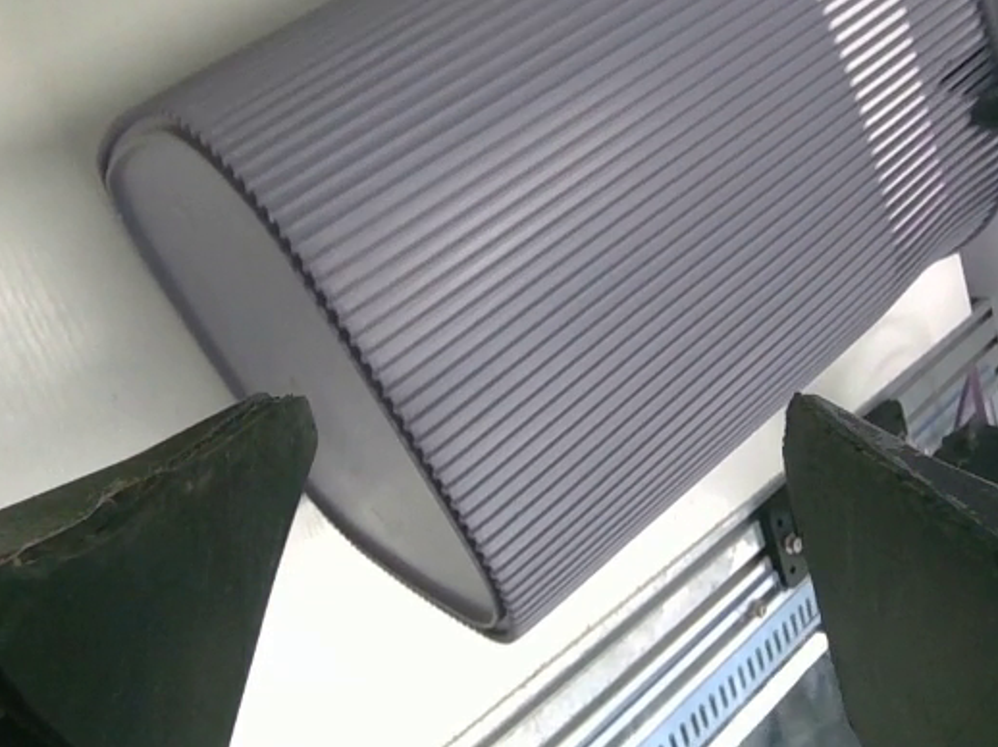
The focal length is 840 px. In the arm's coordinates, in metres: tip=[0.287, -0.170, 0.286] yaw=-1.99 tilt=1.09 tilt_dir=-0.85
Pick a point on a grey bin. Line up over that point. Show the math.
Grey bin: pixel (532, 206)
Spot straight below the gripper: (155, 403)
Offset right in the picture ≈ 0.044 m
Offset up in the picture ≈ 0.057 m
Picture right, in the arm's axes = (cos(yaw), sin(yaw)) = (cos(-1.99), sin(-1.99)) = (-0.407, -0.913)
Picture up, in the arm's axes = (-sin(yaw), cos(yaw)) = (0.913, -0.407)
Move = offset right · picture right + offset up · picture up = 0.044 · (-0.407, -0.913) + 0.057 · (0.913, -0.407) = (0.034, -0.063) m
New position = tip + move = (0.287, -0.170) + (0.034, -0.063) = (0.321, -0.233) m
Distance to move = √(0.034² + (-0.063)²) = 0.072 m
Already lined up (within 0.02 m)? 0.072 ≥ 0.02, so no
